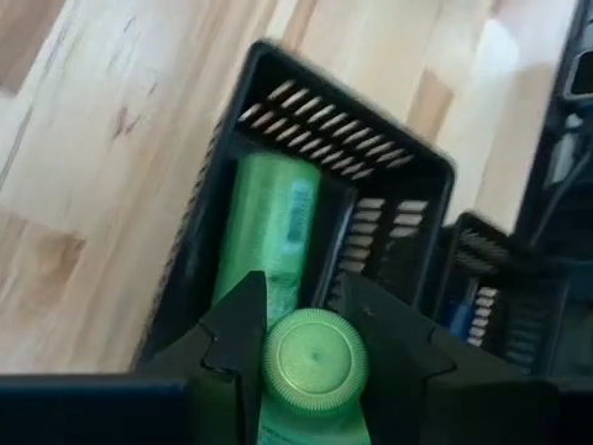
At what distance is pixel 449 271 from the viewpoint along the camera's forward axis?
18.7cm

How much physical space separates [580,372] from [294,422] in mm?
443

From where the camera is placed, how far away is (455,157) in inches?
10.96

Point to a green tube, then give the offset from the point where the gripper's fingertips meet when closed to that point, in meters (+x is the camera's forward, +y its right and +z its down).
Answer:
(308,372), offset (-0.029, 0.001, 0.010)

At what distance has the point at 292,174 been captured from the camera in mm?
171

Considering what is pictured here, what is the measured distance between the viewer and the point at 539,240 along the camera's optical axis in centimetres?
32.8

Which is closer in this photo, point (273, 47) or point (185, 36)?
point (273, 47)

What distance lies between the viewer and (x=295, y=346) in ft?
0.272

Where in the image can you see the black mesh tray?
(206,229)

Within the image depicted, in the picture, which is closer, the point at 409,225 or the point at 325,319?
the point at 325,319

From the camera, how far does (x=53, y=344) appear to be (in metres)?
0.149

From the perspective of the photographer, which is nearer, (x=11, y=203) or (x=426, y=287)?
(x=11, y=203)

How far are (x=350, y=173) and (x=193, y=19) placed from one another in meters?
0.103

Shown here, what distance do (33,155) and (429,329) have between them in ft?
0.487

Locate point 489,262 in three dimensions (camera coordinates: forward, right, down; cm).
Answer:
(24.5, 11.4, 2.4)

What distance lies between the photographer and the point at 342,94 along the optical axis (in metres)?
0.152

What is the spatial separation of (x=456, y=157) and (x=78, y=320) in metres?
0.247

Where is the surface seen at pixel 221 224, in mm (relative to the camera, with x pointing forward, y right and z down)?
(180, -34, 1)

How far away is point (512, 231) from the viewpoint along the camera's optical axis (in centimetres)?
31.8
